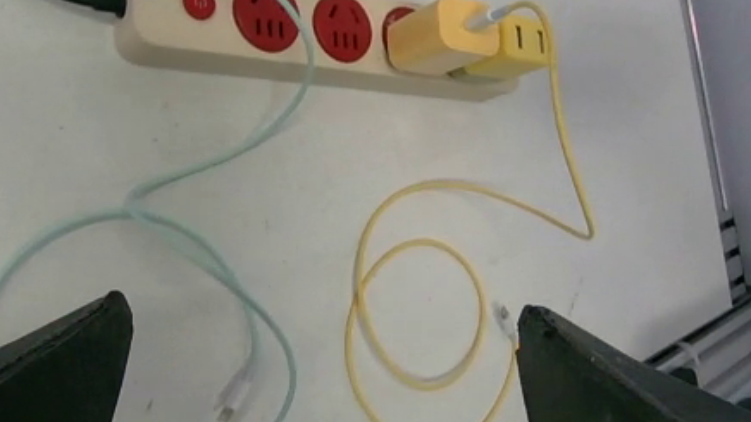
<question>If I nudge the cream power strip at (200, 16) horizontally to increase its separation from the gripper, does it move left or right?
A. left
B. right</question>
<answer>A</answer>
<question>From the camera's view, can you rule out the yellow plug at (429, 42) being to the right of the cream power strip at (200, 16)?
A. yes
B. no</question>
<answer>B</answer>
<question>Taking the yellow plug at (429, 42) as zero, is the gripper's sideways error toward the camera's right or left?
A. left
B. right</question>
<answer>A</answer>
